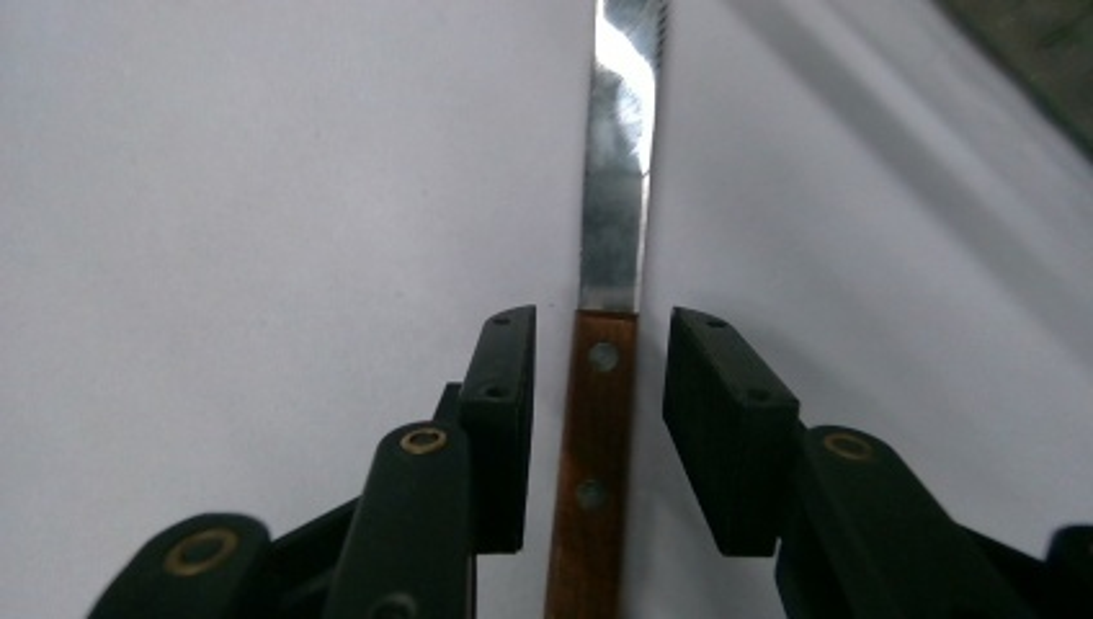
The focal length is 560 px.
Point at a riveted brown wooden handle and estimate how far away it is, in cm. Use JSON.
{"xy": [589, 504], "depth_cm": 11.8}
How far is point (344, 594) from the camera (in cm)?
4.7
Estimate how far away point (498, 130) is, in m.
0.127
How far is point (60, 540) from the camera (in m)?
0.130
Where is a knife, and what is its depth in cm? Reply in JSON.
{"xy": [594, 462], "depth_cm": 11.8}
